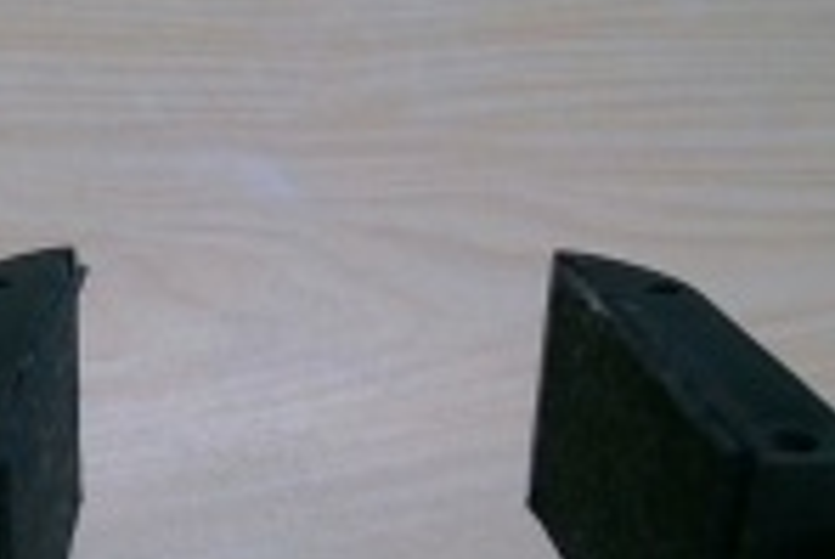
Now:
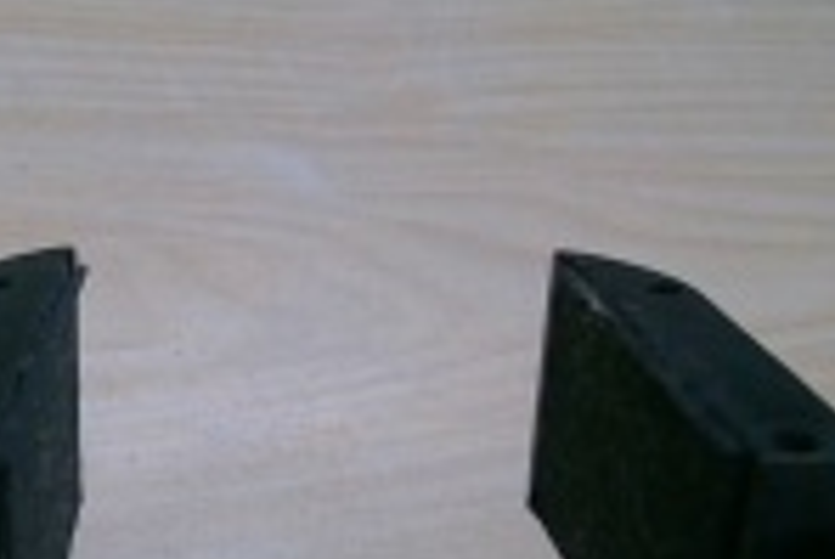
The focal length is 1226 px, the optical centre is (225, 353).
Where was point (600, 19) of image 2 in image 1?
[572, 18]
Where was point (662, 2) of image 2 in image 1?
[635, 0]
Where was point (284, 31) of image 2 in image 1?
[253, 38]
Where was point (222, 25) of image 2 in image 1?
[191, 34]
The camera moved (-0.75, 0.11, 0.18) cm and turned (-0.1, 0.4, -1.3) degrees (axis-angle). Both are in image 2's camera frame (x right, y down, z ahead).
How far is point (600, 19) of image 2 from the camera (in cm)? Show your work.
In image 1: (572, 18)
Lens distortion: small
Without the rotation = (572, 18) rotated by (0.1, -0.4, 1.3) degrees = (570, 24)
Parallax in x = 570 − 600 = -30 px
Pixels from centre = 570 − 225 = 345 px
Depth = (focal length × move right − pixels from centre × move ahead) ÷ parallax = (1226 × (-0.75) − 345 × 0.18) ÷ (-30) = (-919.5 − 62.1) ÷ (-30) = -981.6 ÷ (-30) = 32.7 cm
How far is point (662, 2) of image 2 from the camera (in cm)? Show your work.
In image 1: (635, 0)
Lens distortion: small
Without the rotation = (635, 0) rotated by (0.1, -0.4, 1.3) degrees = (634, 8)
Parallax in x = 634 − 662 = -28 px
Pixels from centre = 634 − 225 = 409 px
Depth = (focal length × move right − pixels from centre × move ahead) ÷ parallax = (1226 × (-0.75) − 409 × 0.18) ÷ (-28) = (-919.5 − 73.62) ÷ (-28) = -993.12 ÷ (-28) = 35.5 cm
